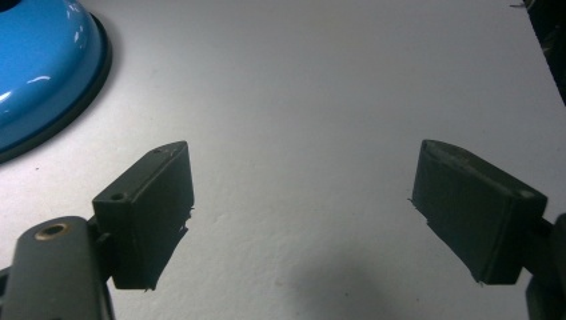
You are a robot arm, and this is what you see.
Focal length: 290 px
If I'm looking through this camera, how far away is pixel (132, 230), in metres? 0.065 metres
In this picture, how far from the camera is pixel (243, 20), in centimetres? 21.0 centimetres
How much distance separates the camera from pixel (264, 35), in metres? 0.201 metres
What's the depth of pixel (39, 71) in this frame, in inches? 6.0 inches
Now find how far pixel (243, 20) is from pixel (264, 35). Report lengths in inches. 0.9 inches
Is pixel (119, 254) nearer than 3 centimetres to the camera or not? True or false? false
